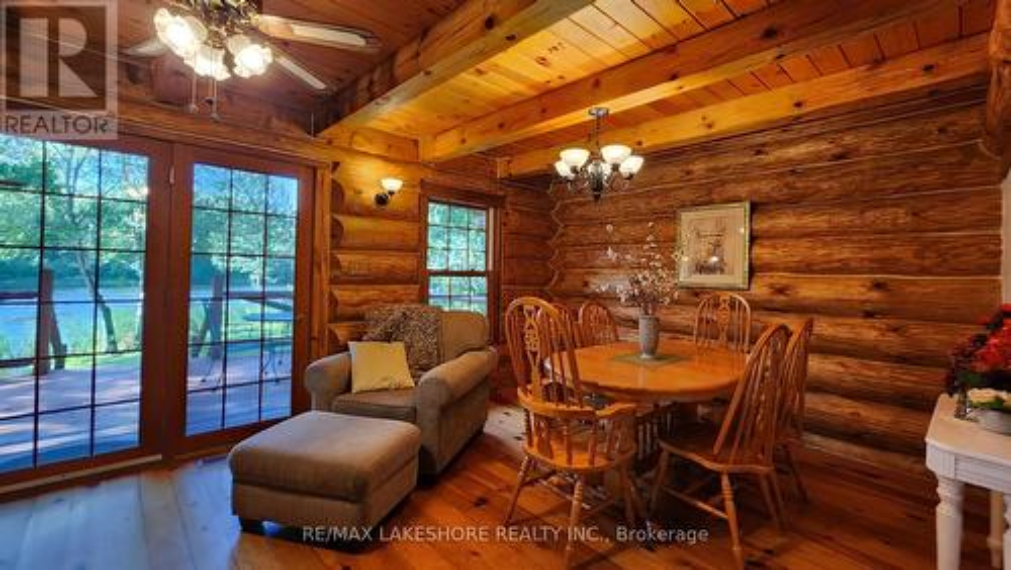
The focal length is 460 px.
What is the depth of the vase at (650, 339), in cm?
265.2
